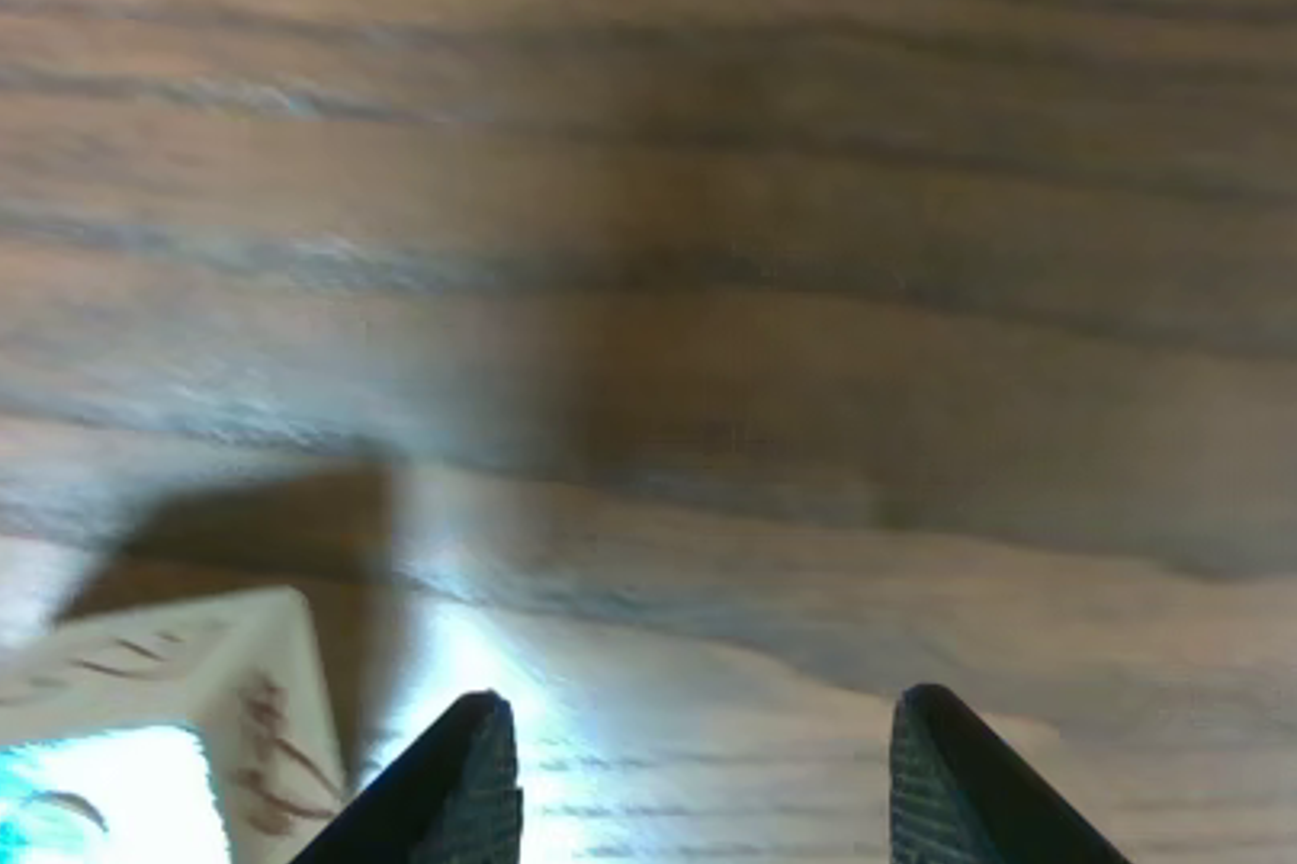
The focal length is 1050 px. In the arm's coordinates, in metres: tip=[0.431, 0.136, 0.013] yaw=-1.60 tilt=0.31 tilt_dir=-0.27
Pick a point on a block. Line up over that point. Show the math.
Block: at (91, 804)
Where the gripper would land: (674, 669)
Error right in the picture ≈ -0.052 m
Error up in the picture ≈ -0.002 m
Picture right, in the arm's axes = (cos(yaw), sin(yaw)) = (cos(-1.60), sin(-1.60)) = (-0.029, -1.000)
Picture up, in the arm's axes = (-sin(yaw), cos(yaw)) = (1.000, -0.029)
Move = error right × picture right + error up × picture up = -0.052 × (-0.029, -1.000) + (-0.002) × (1.000, -0.029) = (0.000, 0.052) m
Target = tip + move = (0.431, 0.136) + (0.000, 0.052) = (0.431, 0.188) m
Length of the move = √(0.000² + 0.052²) = 0.052 m
Lined up to begin with (within 0.02 m)? 0.052 ≥ 0.02, so no
